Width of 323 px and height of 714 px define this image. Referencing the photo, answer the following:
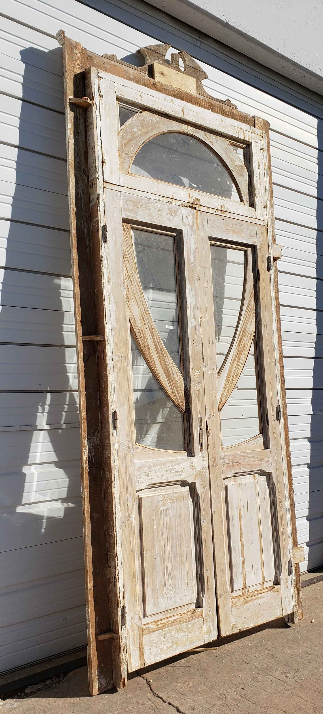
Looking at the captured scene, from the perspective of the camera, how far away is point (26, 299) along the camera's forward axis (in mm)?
2623

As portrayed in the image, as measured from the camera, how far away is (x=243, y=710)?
2.14 meters

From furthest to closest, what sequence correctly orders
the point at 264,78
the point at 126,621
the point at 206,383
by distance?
the point at 264,78 → the point at 206,383 → the point at 126,621

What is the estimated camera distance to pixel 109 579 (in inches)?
92.8

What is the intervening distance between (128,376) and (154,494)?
0.59 m

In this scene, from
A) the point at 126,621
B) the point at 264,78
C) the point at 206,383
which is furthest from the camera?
the point at 264,78

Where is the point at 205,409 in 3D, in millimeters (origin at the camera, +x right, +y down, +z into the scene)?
(236, 284, 2775)

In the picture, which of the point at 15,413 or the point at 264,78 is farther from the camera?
the point at 264,78

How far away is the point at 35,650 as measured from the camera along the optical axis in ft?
8.25

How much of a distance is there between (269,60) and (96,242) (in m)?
2.49

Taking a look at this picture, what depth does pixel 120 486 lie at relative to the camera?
7.82 feet

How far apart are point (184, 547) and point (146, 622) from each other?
39 cm

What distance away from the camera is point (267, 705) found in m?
2.18

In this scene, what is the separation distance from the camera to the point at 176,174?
291 cm

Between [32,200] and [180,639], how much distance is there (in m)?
2.32

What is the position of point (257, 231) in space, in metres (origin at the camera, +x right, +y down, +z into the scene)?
(0.59, -0.78, 3.17)

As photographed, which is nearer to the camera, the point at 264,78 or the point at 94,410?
the point at 94,410

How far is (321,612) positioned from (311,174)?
3273 millimetres

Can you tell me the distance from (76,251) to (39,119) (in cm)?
83

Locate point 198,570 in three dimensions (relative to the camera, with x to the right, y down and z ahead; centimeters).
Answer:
(19, 110, 263)

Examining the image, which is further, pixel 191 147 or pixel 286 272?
pixel 286 272

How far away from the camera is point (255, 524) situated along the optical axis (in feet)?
9.54

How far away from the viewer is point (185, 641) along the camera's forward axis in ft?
8.22
